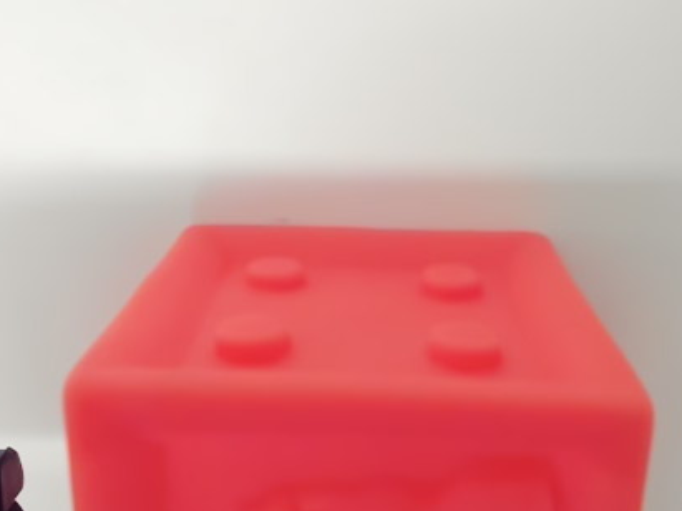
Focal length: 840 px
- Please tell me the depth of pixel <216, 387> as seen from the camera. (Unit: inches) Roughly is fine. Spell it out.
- three inches
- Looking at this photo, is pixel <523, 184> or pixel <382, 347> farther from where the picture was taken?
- pixel <523, 184>
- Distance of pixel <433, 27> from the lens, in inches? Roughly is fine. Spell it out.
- five inches
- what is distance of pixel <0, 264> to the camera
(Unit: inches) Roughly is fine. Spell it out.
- five inches
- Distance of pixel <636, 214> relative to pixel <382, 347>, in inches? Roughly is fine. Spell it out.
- two inches
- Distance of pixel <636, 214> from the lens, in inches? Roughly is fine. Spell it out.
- five inches
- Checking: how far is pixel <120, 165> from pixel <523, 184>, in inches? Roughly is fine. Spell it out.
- two inches
